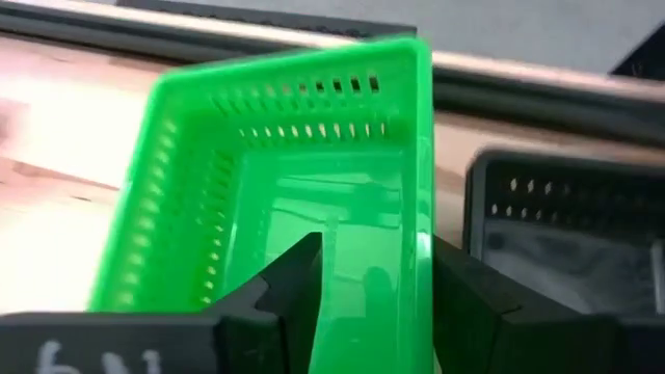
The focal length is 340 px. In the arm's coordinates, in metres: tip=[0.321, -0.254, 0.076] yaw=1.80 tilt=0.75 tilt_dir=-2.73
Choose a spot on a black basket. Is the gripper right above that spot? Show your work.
Black basket: at (564, 214)
Spot straight below the gripper: (371, 265)
Error right in the image ≈ 0.093 m
Error up in the image ≈ 0.025 m
Image right, in the arm's axes = (cos(yaw), sin(yaw)) = (cos(1.80), sin(1.80)) = (-0.227, 0.974)
Image up, in the arm's axes = (-sin(yaw), cos(yaw)) = (-0.974, -0.227)
Move = error right * image right + error up * image up = 0.093 * (-0.227, 0.974) + 0.025 * (-0.974, -0.227) = (-0.045, 0.085) m
New position = tip + move = (0.321, -0.254) + (-0.045, 0.085) = (0.276, -0.169) m
Length of the move = sqrt((-0.045)^2 + 0.085^2) = 0.096 m
Lined up (within 0.02 m)? 0.096 >= 0.02, so no
